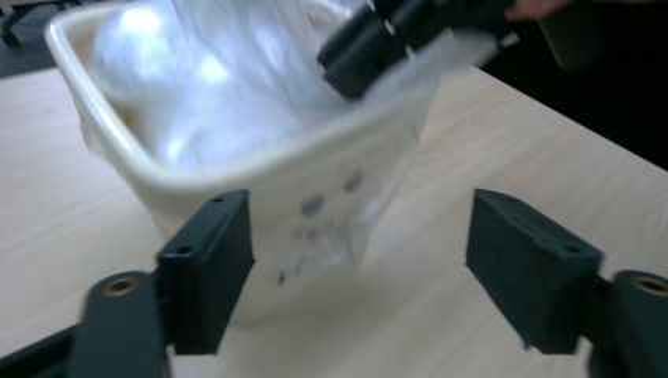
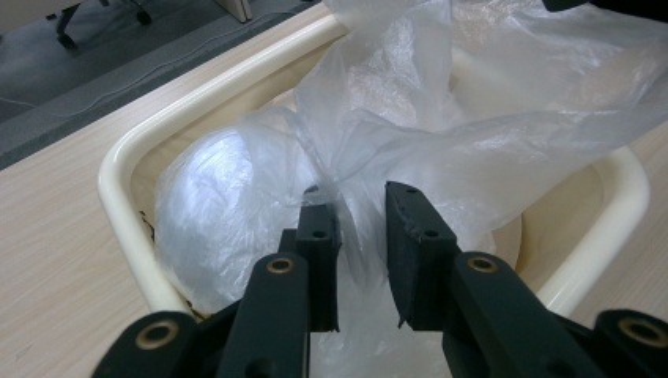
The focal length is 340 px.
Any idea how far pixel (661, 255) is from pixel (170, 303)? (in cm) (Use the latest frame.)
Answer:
about 31.8 cm
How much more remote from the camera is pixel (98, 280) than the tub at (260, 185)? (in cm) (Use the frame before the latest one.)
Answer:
about 10.8 cm
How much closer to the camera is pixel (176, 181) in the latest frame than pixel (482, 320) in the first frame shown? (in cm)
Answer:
14.8 cm
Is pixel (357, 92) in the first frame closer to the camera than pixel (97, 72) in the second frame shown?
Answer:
yes
